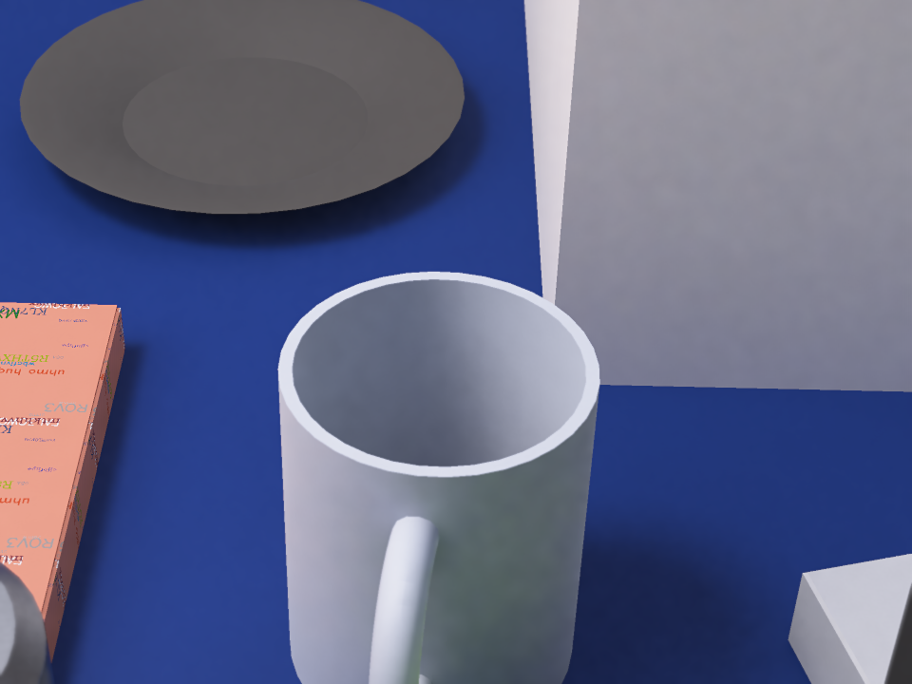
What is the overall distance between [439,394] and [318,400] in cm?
3.4

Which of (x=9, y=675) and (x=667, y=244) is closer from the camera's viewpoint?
(x=9, y=675)

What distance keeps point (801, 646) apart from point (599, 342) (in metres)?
0.11

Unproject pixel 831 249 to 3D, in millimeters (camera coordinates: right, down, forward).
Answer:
(104, -26, 489)

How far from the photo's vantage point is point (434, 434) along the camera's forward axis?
44.2cm

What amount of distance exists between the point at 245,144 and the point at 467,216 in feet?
0.28

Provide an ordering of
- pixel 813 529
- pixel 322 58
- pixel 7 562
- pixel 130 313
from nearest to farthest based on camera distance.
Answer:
pixel 7 562 < pixel 813 529 < pixel 130 313 < pixel 322 58

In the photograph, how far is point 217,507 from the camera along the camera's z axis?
0.47 m

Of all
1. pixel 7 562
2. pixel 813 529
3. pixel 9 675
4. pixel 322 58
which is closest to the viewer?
pixel 9 675

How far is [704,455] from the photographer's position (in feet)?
1.63

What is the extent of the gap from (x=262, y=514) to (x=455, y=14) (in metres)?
0.29

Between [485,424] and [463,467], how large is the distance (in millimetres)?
75

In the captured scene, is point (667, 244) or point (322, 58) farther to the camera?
point (322, 58)

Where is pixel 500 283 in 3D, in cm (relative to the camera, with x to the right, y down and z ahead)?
(1.0, -1.4, 41.2)

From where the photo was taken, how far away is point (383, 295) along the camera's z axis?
41.2 centimetres

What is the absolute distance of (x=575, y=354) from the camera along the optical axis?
1.304ft

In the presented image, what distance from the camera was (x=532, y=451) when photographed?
1.202 feet

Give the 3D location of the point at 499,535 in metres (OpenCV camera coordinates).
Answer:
(0.009, 0.041, 0.374)

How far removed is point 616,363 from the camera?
515mm

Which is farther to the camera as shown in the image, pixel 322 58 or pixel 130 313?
pixel 322 58

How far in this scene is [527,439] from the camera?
431 millimetres

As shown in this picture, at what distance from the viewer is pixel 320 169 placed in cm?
59.8

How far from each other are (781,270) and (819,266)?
11 millimetres
